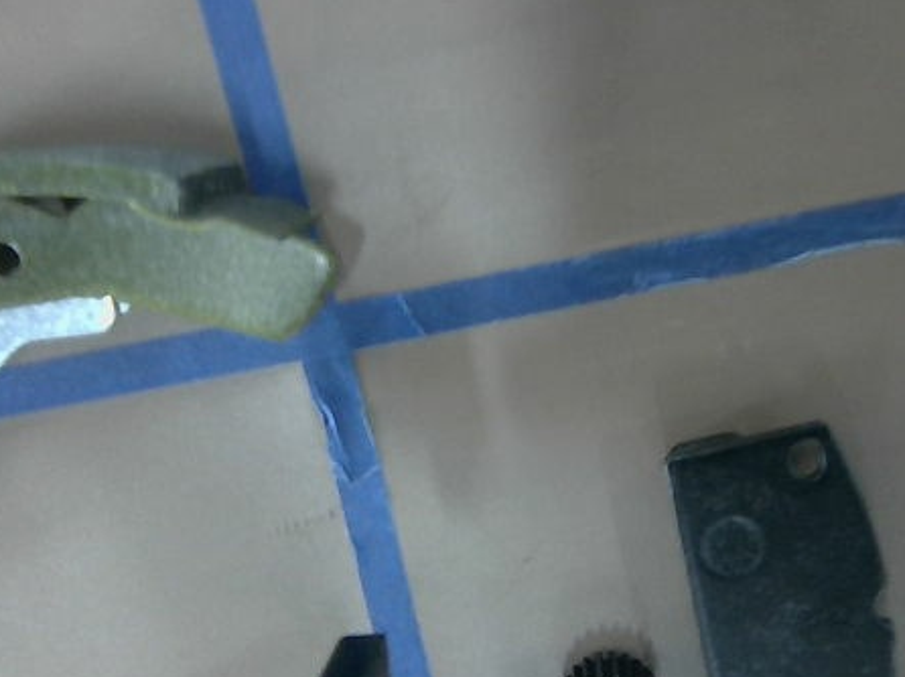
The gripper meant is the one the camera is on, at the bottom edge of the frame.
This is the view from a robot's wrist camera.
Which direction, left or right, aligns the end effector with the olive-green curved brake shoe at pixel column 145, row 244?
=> left
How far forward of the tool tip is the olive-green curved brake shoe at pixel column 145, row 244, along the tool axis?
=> 1.2 centimeters
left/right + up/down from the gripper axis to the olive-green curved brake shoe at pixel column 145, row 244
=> 8.8 centimeters left, 7.0 centimeters up
